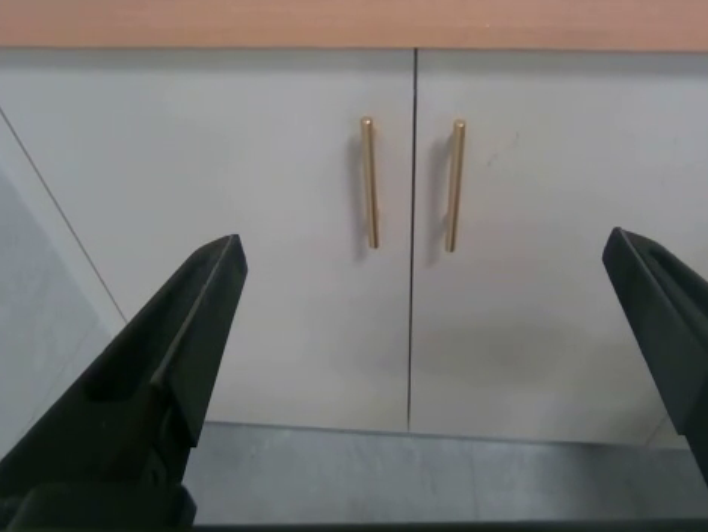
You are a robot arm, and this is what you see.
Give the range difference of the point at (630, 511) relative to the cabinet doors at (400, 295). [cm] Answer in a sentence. The point at (630, 511) sits 22.2 centimeters further back.
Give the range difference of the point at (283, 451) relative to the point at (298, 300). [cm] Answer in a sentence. The point at (283, 451) sits 32.0 centimeters further back.
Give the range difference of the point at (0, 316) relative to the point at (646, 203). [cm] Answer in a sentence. The point at (0, 316) sits 7.2 centimeters further back.
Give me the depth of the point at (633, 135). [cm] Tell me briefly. Roughly 40.2 centimeters.
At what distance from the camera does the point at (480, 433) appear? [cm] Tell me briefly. Estimated at 78.0 centimeters.
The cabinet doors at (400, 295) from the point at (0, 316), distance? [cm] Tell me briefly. Around 41.4 centimeters.
